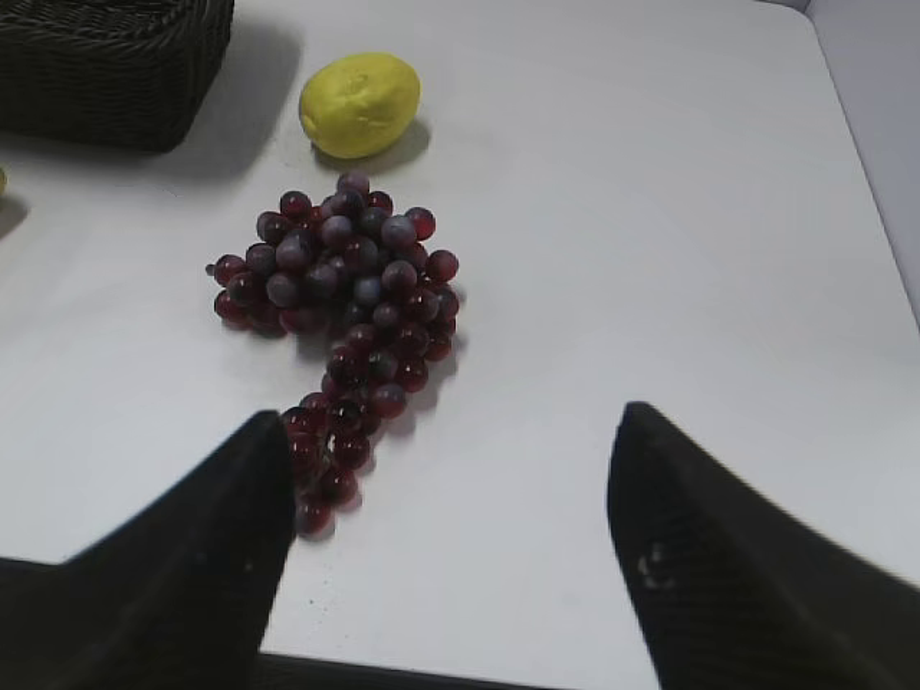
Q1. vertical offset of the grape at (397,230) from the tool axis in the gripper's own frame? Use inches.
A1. Down 1.4 inches

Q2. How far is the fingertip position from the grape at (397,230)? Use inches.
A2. Around 9.9 inches

